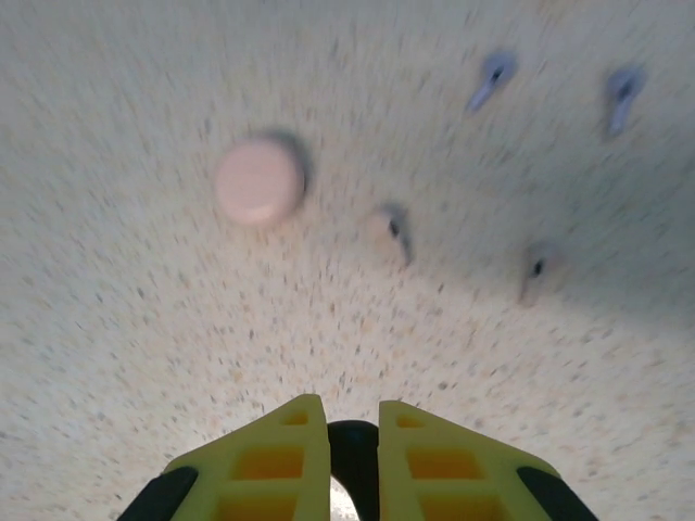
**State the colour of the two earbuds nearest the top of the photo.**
They are a bluish lavender colour.

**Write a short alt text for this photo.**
A yellow gripper points toward a rounded case and several wireless earbuds scattered on a speckled surface.

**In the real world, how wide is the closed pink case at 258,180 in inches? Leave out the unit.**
1.9

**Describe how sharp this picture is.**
Soft and somewhat blurry

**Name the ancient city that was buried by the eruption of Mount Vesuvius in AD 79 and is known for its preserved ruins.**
Pompeii

